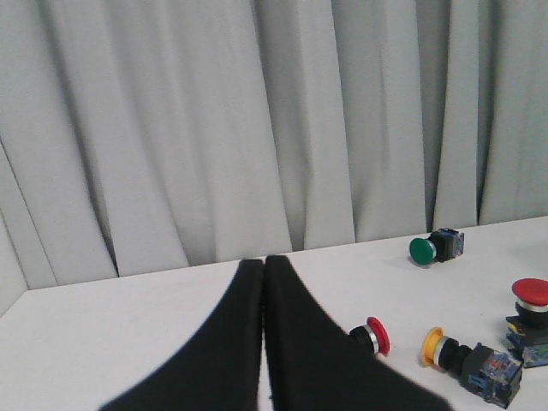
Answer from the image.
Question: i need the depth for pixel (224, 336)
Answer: 7.8cm.

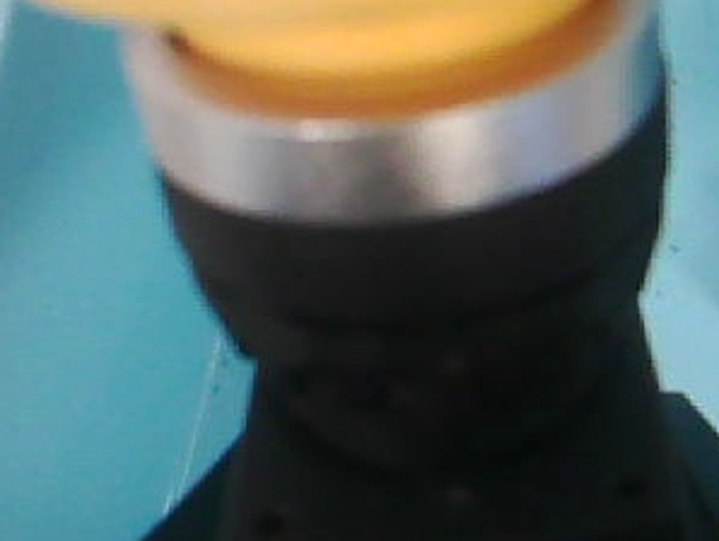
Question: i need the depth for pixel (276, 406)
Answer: 8.8cm.

